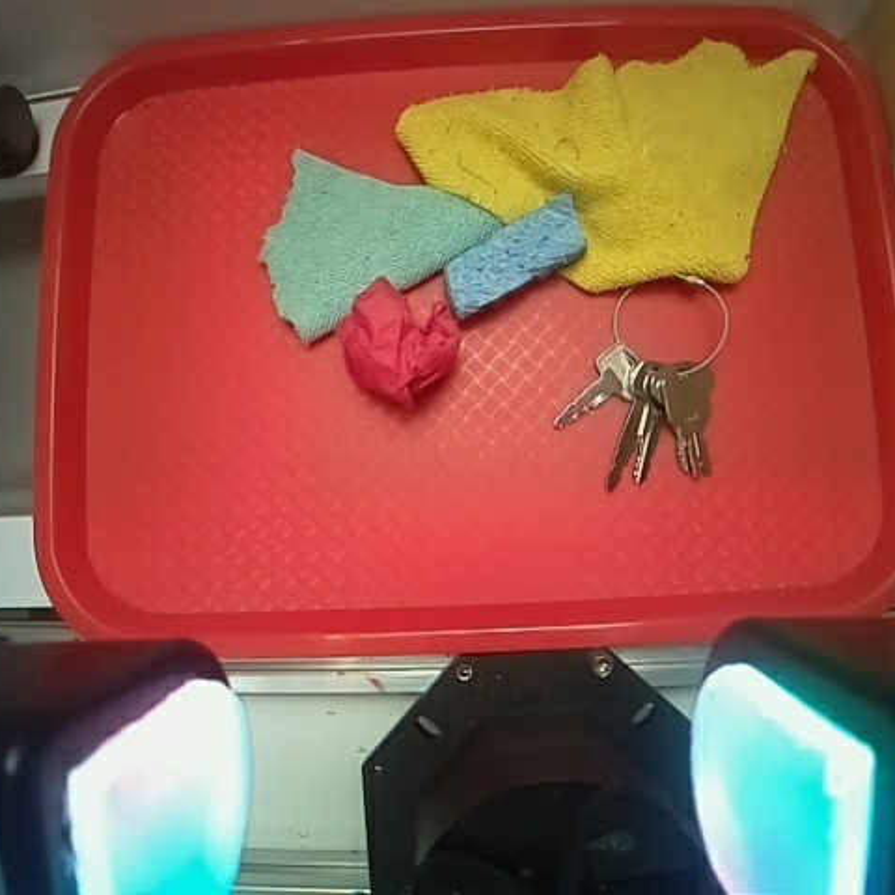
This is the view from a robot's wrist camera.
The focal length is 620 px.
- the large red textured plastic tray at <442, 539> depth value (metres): 0.28
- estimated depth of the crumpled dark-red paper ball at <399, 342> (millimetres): 256
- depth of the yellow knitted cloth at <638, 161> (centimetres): 27
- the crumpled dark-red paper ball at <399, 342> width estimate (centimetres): 5
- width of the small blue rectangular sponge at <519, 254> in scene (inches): 1
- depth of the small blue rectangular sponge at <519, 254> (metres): 0.27
